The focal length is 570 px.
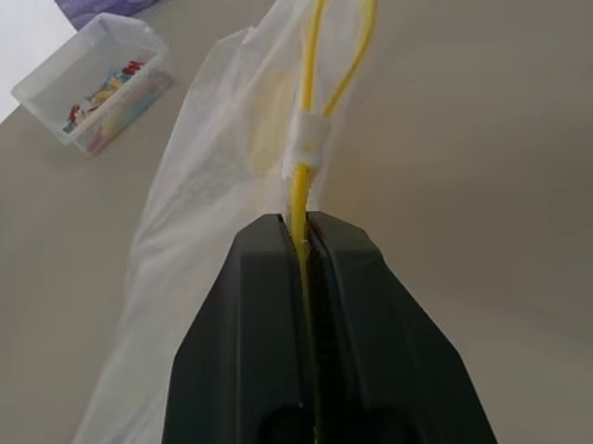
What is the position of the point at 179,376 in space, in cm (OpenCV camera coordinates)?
(-1.4, 1.8, 6.5)

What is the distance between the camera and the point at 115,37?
460 millimetres

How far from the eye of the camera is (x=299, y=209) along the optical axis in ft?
0.31

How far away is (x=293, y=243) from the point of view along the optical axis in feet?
0.29

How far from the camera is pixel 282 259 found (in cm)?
7.9

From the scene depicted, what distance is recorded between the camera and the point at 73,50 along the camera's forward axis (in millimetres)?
456

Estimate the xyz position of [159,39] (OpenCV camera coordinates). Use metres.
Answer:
(-0.099, -0.132, 0.394)

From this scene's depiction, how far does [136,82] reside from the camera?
0.40 metres

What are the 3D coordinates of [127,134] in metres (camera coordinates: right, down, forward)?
(-0.121, -0.062, 0.394)

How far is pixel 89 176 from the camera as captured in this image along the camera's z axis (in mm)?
381

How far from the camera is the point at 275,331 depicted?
6.7 centimetres

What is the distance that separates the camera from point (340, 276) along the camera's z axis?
2.94 inches
